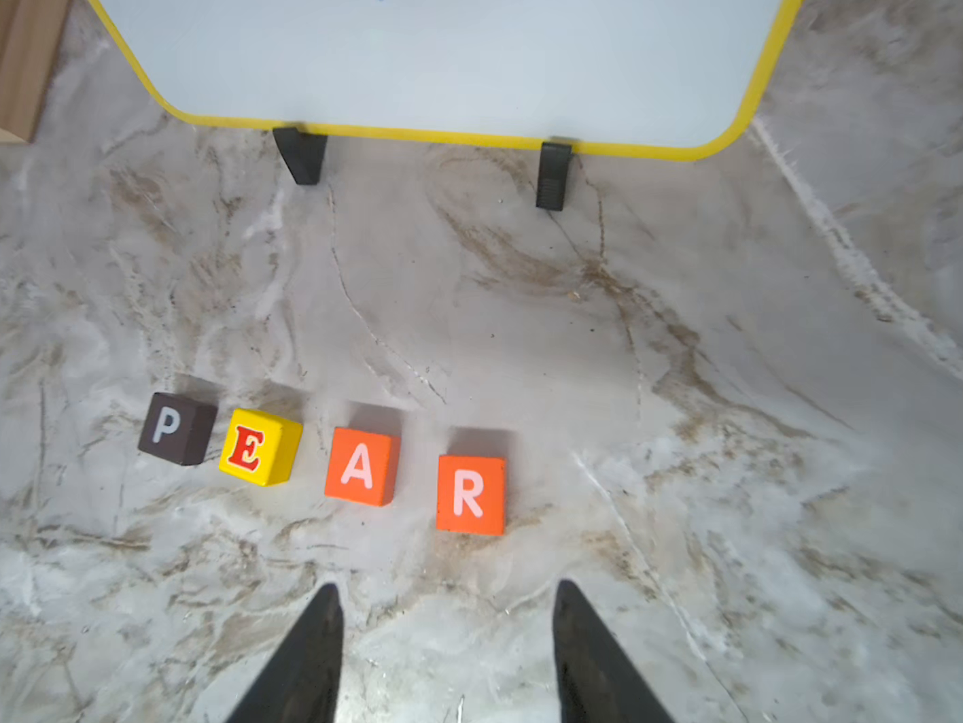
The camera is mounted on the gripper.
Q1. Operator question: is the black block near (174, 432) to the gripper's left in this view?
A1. Yep.

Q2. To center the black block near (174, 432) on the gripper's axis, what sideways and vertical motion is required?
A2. Left: 0.142 m and down: 0.054 m.

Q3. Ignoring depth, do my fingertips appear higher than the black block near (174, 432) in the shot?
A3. Nope.

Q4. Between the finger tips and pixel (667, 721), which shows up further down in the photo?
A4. Pixel (667, 721).

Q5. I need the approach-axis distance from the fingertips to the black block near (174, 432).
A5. 0.128 m.

